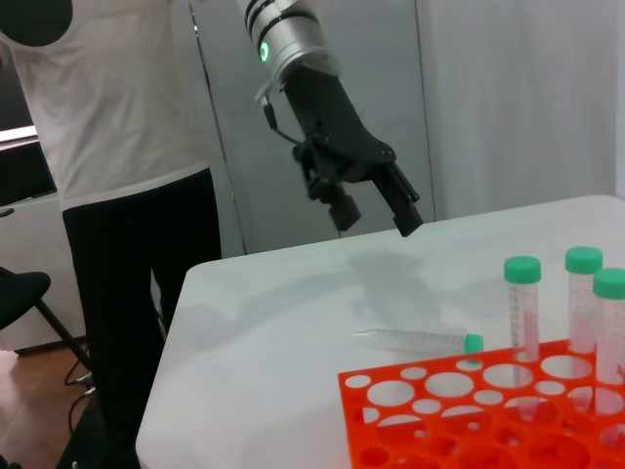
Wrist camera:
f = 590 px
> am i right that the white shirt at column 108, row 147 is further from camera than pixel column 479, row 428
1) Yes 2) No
1) Yes
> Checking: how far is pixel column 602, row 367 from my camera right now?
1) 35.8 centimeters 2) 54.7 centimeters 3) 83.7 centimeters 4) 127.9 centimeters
1) 35.8 centimeters
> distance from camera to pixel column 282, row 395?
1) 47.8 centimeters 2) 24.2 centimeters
1) 47.8 centimeters
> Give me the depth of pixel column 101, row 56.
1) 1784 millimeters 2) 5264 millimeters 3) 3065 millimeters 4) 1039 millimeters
4) 1039 millimeters
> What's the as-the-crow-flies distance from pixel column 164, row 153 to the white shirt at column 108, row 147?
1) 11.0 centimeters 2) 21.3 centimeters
1) 11.0 centimeters
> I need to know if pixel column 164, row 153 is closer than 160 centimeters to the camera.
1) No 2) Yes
2) Yes
